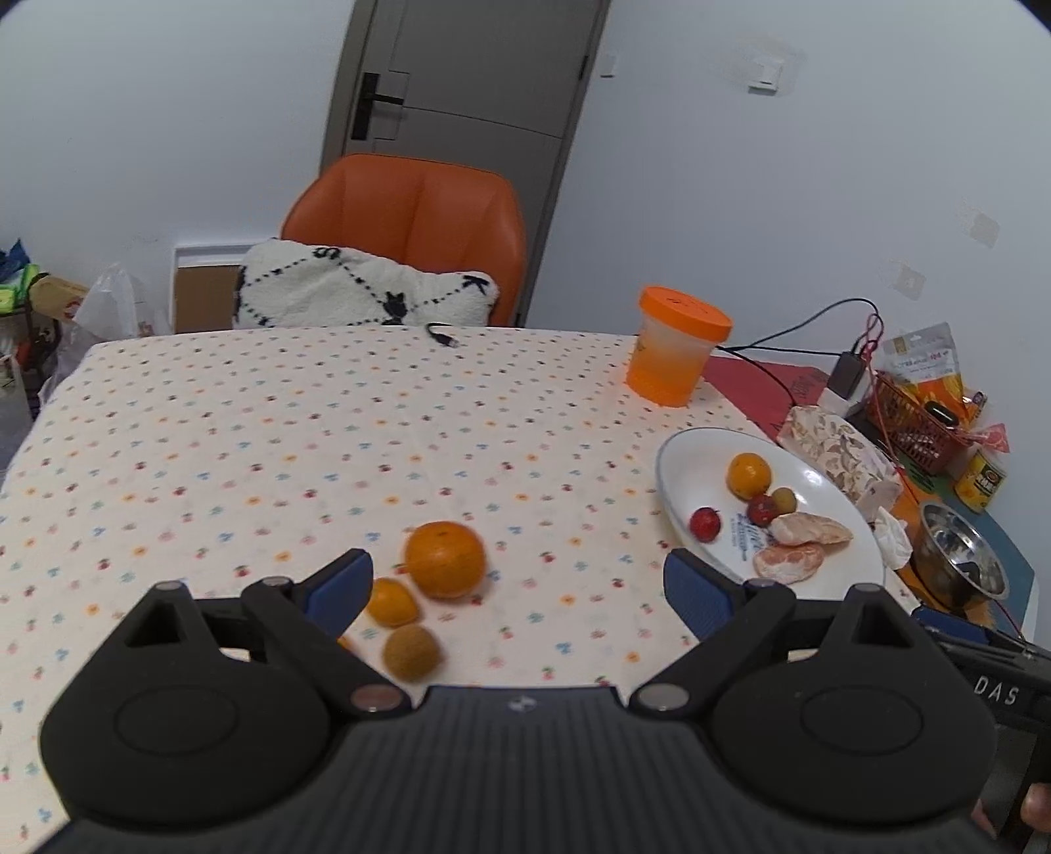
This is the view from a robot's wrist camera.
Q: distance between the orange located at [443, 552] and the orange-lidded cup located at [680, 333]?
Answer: approximately 33.8 cm
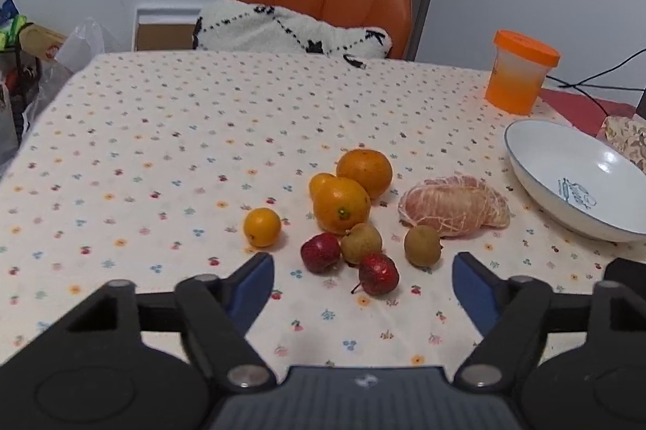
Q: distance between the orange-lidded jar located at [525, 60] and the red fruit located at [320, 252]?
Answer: approximately 42.2 cm
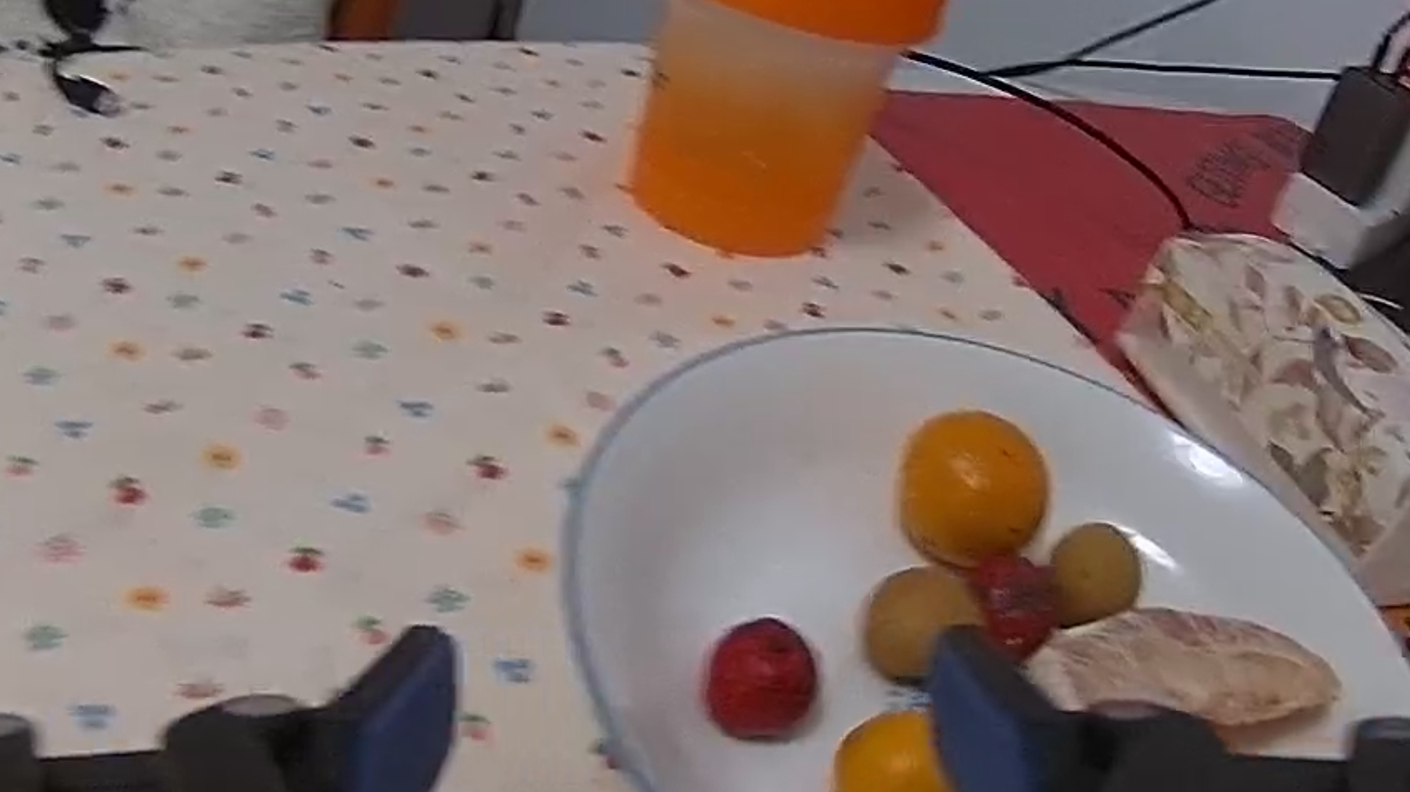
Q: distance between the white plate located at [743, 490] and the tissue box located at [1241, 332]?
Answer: approximately 19.6 cm
